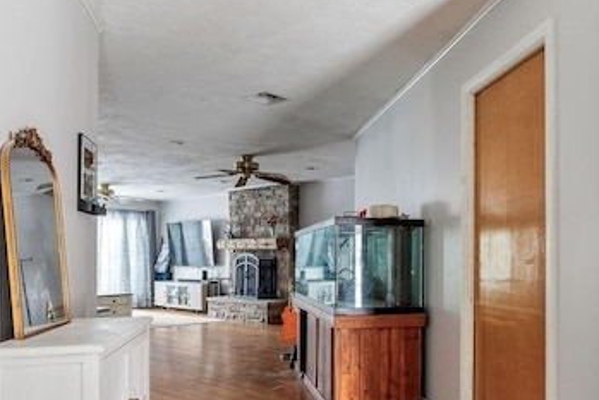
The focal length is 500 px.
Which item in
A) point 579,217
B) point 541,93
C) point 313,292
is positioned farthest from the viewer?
point 313,292

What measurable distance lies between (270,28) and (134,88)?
5.17ft

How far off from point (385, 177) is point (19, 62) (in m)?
3.03

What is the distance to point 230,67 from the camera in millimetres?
3733

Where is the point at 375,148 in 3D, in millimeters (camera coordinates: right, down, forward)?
(744, -472, 4841)

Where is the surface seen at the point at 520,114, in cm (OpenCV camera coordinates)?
(111, -42, 244)

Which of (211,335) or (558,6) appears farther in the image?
(211,335)

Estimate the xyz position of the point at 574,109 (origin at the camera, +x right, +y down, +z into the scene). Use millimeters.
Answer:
(1128, -370, 1985)

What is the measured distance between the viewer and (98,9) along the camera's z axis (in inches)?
116

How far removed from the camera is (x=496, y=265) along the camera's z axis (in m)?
2.61

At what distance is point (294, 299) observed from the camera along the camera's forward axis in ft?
15.5

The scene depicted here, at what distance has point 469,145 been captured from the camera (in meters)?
2.92

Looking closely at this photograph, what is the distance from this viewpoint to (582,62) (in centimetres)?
195

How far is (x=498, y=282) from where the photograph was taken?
2.58 meters

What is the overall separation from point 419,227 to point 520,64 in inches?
55.2

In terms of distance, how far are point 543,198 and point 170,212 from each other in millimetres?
10377

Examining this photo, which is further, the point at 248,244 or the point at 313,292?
the point at 248,244

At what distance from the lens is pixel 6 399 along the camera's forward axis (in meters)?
1.55

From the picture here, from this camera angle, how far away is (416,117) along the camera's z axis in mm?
3787

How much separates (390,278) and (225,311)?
6293mm

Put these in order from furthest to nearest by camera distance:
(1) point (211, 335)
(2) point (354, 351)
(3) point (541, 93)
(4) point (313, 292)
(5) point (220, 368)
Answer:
(1) point (211, 335) > (5) point (220, 368) > (4) point (313, 292) > (2) point (354, 351) > (3) point (541, 93)

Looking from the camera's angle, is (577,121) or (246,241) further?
(246,241)

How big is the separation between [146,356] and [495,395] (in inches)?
70.0
